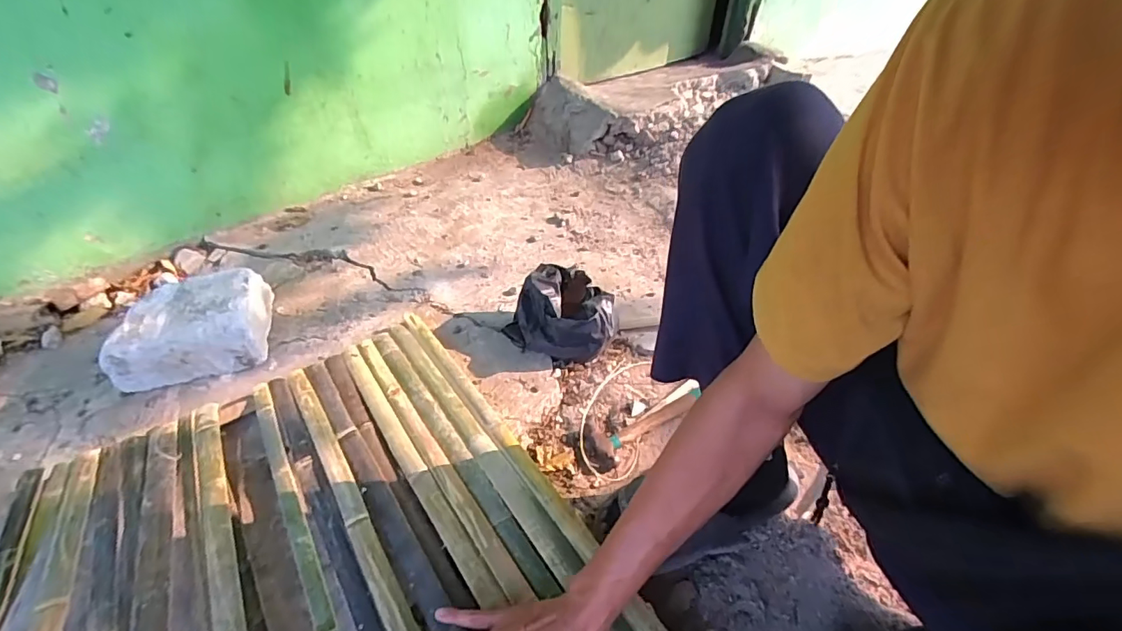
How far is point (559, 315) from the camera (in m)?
0.85
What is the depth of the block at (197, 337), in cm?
88.4
